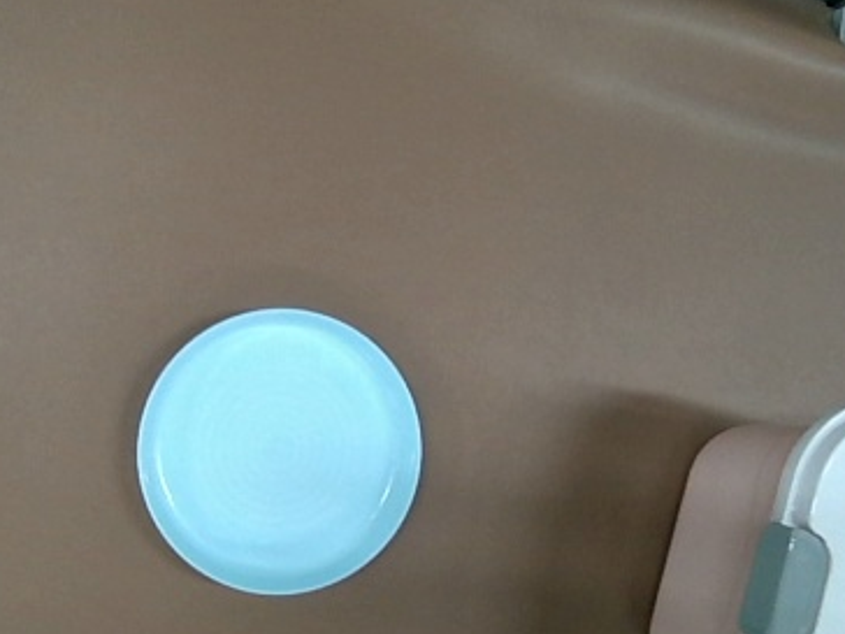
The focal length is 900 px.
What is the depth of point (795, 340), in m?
0.661
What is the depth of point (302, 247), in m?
0.608
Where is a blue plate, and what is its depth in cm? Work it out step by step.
Location: (277, 449)
Opposite edges: (138, 451), (421, 451)
Apparent size = 421 - 138 = 283 px
Physical size ≈ 18.6 cm
Depth = focal length × physical size / apparent size = 900 × 18.6 / 283 = 59.2 cm
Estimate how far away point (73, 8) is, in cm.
58.8
